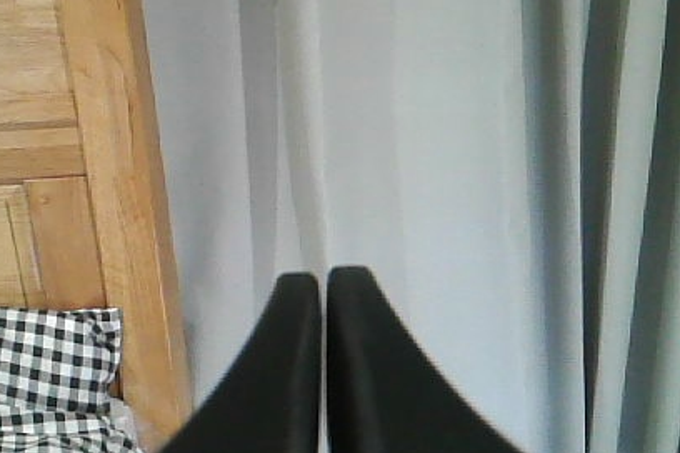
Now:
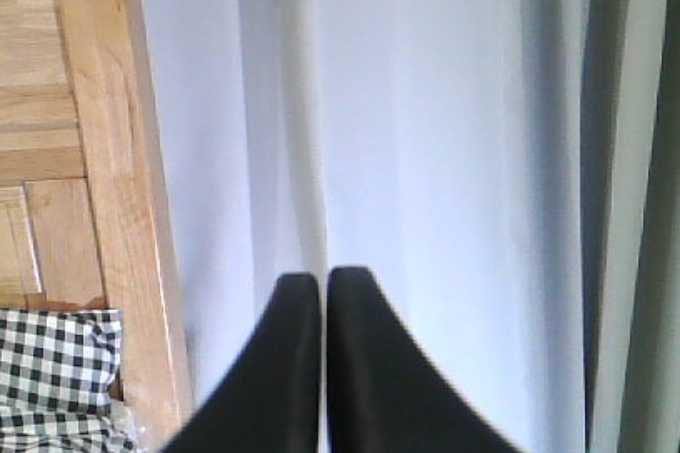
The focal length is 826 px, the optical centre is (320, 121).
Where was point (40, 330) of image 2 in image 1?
[40, 329]
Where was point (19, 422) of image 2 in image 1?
[18, 421]
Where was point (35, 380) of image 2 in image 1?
[35, 379]
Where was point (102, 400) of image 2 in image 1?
[101, 399]
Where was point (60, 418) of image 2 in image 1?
[60, 418]
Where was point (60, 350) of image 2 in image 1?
[60, 349]
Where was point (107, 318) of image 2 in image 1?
[106, 317]
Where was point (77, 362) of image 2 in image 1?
[77, 361]
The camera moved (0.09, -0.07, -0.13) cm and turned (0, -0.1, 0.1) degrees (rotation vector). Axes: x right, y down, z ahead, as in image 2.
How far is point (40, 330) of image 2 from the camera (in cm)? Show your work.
In image 1: (40, 329)
Lens distortion: small
Without the rotation = (40, 329) rotated by (0, 0.1, -0.1) degrees = (42, 329)
Shift in x = 42 − 40 = 2 px, too small to triangulate
Depth by eye ≈ 83.9 cm
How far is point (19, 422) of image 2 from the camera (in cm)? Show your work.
In image 1: (18, 421)
Lens distortion: small
Without the rotation = (18, 421) rotated by (0, 0.1, -0.1) degrees = (20, 421)
Shift in x = 20 − 19 = 1 px, too small to triangulate
Depth by eye ≈ 78.9 cm
